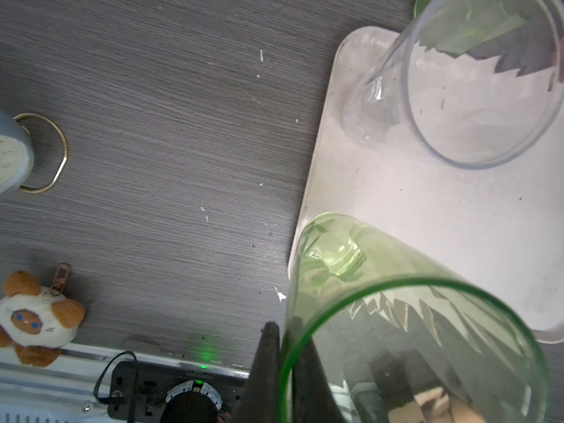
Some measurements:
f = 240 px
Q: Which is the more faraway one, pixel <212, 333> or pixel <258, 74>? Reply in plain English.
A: Between pixel <212, 333> and pixel <258, 74>, the object deeper in the scene is pixel <212, 333>.
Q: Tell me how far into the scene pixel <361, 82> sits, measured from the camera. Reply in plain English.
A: The camera sees pixel <361, 82> at a depth of 9.1 in.
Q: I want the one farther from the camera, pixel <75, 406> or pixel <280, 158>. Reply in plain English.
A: Between pixel <75, 406> and pixel <280, 158>, the more distant from the lens is pixel <75, 406>.
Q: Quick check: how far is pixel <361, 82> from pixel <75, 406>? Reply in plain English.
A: As the crow flies, pixel <361, 82> to pixel <75, 406> is 18.9 in.
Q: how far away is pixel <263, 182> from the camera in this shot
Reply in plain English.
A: The distance from the camera to pixel <263, 182> is 10.0 in.
